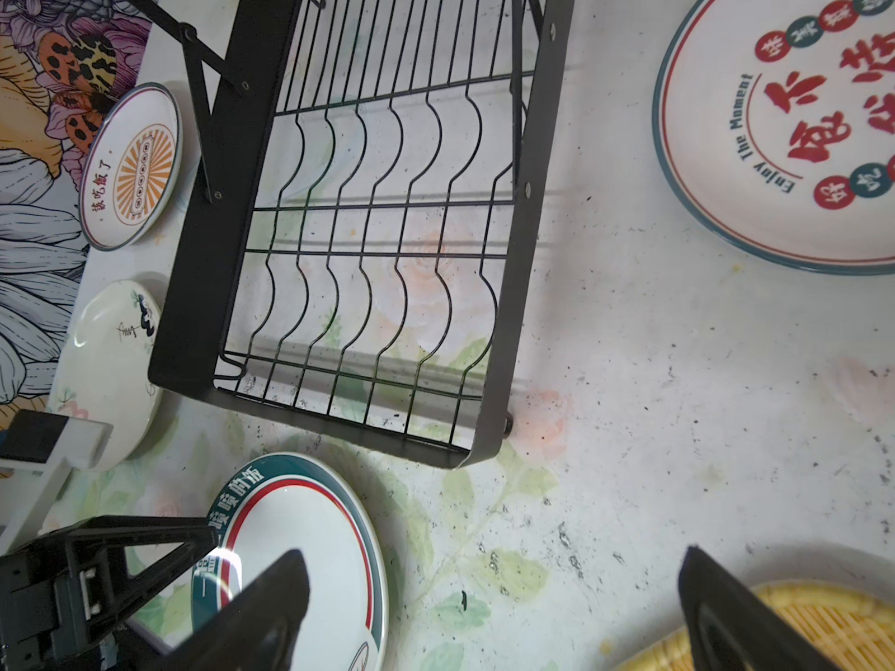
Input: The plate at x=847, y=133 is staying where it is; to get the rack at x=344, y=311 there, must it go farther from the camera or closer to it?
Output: closer
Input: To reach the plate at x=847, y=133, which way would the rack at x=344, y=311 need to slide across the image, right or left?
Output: right
